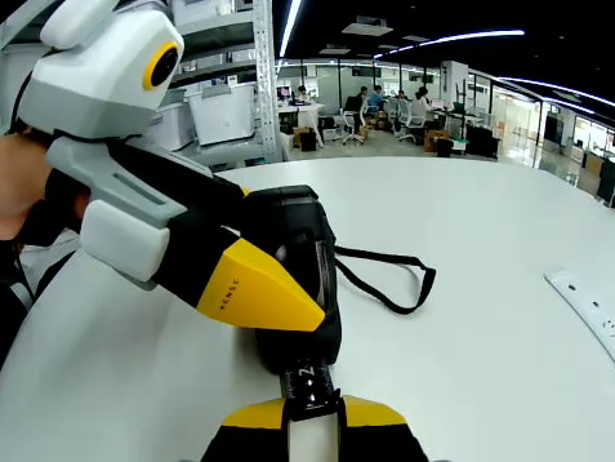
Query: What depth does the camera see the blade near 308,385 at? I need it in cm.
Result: 11.5
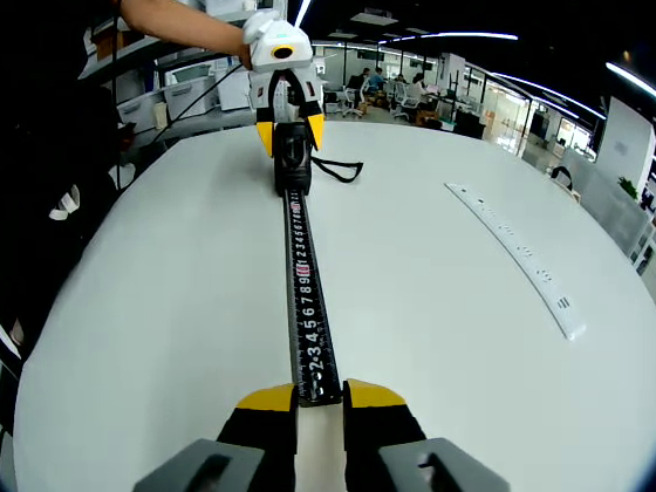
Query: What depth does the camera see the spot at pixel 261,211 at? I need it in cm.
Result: 27.6
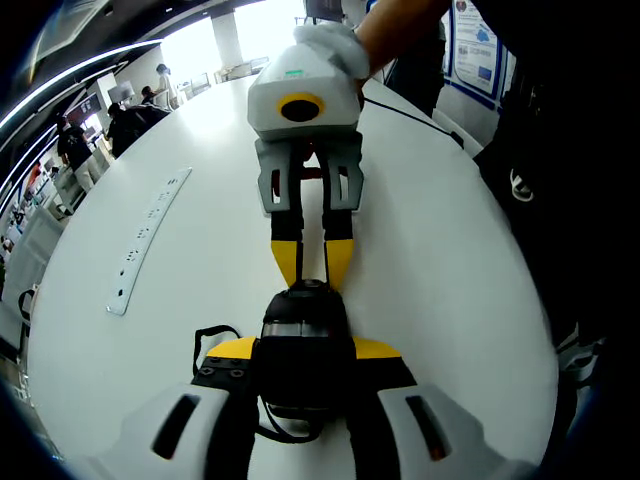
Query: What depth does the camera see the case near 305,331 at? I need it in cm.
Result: 8.9
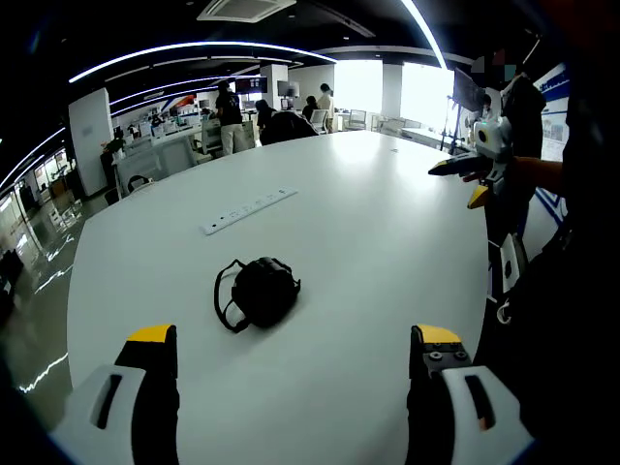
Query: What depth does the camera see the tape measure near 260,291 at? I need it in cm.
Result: 24.2
